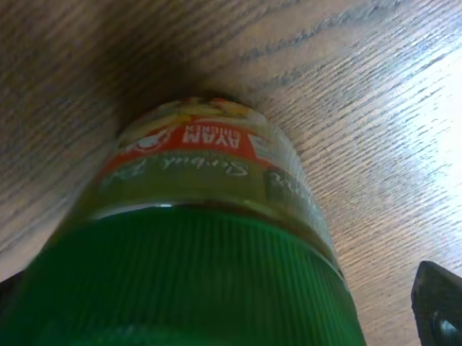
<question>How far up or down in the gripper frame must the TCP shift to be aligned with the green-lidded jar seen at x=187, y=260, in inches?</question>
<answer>1.5 inches up in the wrist view.</answer>
